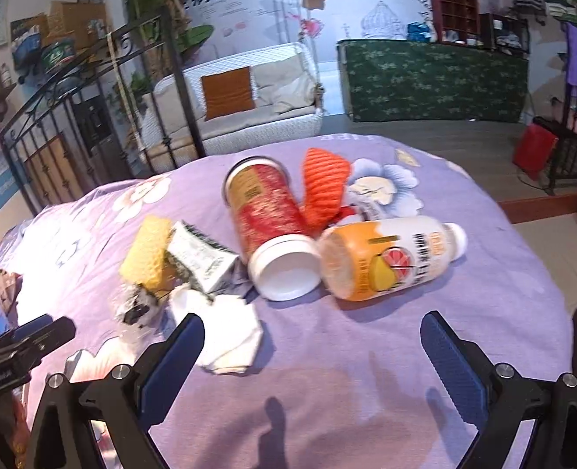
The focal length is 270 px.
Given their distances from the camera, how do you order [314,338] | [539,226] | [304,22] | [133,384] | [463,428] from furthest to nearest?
[304,22], [539,226], [314,338], [463,428], [133,384]

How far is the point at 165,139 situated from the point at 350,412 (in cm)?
101.4

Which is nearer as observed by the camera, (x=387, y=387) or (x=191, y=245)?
(x=387, y=387)

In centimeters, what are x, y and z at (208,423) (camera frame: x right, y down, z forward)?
(-6.2, 13.6, 15.5)

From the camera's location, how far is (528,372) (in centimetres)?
11.8

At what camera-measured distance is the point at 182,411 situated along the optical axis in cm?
16.5

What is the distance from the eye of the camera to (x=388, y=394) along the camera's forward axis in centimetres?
14.8

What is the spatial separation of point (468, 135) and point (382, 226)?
2.121m

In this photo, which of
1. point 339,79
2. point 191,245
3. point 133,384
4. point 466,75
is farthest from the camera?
point 339,79

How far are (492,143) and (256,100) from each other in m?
1.745

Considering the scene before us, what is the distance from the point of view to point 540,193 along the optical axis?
3.217 ft

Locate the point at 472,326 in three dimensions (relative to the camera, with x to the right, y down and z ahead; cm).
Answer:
(14.2, 7.3, 16.6)

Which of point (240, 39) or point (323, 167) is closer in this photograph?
point (323, 167)

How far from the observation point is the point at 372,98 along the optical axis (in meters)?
1.965

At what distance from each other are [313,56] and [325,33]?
0.268m

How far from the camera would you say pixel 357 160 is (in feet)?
1.333

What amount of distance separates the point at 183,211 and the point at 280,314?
0.883ft

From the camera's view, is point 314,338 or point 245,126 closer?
point 314,338

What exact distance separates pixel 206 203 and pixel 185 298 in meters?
0.222

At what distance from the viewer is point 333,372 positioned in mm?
173

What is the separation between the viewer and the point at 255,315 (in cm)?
19.3

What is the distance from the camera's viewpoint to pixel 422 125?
1.884 metres

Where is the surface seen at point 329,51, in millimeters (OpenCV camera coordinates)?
(342, -1714, 2077)
